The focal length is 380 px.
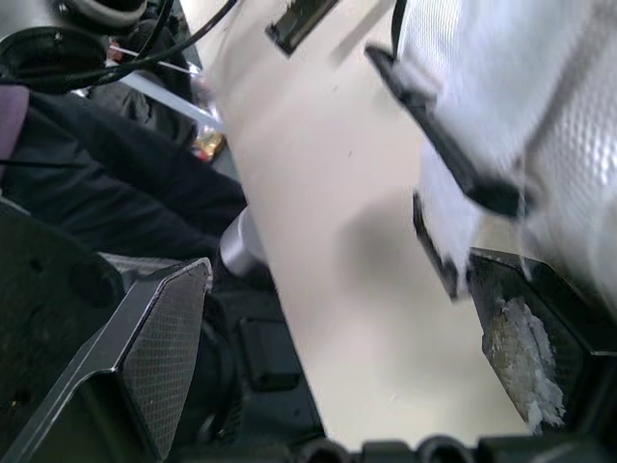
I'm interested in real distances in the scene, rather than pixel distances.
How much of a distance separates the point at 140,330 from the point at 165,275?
20mm

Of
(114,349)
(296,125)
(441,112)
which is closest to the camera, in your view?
(114,349)

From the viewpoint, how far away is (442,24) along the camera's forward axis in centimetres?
9.0

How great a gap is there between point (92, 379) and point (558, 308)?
7.8 centimetres

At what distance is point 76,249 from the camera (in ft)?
0.70

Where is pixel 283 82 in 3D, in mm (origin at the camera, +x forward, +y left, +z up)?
(236, 17, 94)

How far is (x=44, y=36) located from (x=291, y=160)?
170 millimetres

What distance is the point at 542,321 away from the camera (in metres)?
0.07

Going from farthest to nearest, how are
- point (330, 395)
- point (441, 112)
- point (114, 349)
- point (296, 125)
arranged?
point (296, 125) > point (330, 395) > point (441, 112) > point (114, 349)

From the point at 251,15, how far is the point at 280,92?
101mm

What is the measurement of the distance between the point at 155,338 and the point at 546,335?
71 mm

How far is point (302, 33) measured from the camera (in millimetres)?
161

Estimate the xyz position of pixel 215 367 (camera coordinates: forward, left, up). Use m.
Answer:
(0.270, 0.068, -0.097)

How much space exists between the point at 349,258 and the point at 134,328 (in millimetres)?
112

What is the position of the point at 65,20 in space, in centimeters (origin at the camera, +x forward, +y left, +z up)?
(22.6, 14.9, 12.8)

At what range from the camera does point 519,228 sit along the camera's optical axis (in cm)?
8.1

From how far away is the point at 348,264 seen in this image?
167mm

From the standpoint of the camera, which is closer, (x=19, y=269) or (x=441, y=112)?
(x=441, y=112)

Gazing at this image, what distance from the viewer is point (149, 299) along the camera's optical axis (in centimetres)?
7.4

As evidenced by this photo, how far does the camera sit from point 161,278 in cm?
8.3

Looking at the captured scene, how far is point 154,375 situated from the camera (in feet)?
0.23

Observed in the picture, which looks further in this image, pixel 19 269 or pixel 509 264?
pixel 19 269

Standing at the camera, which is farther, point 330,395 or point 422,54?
point 330,395
